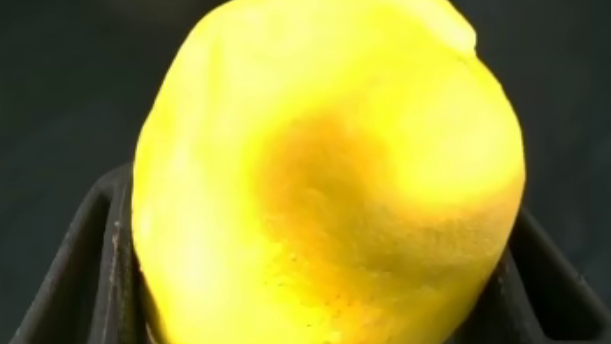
- the yellow lemon located at 332,213 depth: 6.8 cm.
- viewer distance to the surface at 585,139: 24.7 cm.
- shallower of the surface at 490,200 and the surface at 488,58: The surface at 490,200.
- the surface at 123,125 depth (from camera): 18.1 cm.
- the surface at 283,51 depth from viewpoint: 7.0 cm.
